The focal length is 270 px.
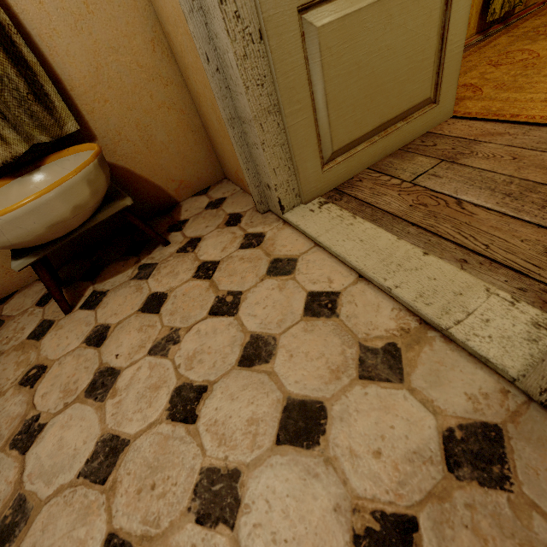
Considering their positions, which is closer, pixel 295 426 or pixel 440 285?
pixel 295 426

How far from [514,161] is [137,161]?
201cm

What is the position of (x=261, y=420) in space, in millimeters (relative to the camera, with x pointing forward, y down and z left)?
(794, 426, 33)

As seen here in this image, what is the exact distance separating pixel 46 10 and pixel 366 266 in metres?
1.79

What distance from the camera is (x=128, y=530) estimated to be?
2.30 ft

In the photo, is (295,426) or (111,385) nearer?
(295,426)

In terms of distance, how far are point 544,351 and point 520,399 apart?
0.47ft

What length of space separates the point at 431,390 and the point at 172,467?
746 millimetres

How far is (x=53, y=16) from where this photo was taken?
124 centimetres

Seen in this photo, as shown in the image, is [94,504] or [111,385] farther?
[111,385]

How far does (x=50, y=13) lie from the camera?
1.23 m

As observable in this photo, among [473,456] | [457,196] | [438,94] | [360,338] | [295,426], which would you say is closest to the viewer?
[473,456]

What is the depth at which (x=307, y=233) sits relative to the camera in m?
1.28

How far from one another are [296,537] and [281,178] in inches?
49.6

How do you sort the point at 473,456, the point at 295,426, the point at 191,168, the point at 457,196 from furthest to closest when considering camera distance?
the point at 191,168
the point at 457,196
the point at 295,426
the point at 473,456

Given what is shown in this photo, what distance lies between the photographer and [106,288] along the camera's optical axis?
1.47 metres

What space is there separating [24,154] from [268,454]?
1.81m

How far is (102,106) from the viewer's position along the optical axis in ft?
4.87

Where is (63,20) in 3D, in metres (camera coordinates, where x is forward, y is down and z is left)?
(1.26, -1.17, 0.97)

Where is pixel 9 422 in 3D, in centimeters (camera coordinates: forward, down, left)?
(104, 57, 100)

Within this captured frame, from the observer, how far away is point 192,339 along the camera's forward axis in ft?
3.50

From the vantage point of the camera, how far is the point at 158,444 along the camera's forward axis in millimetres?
829

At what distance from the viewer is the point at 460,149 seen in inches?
57.0
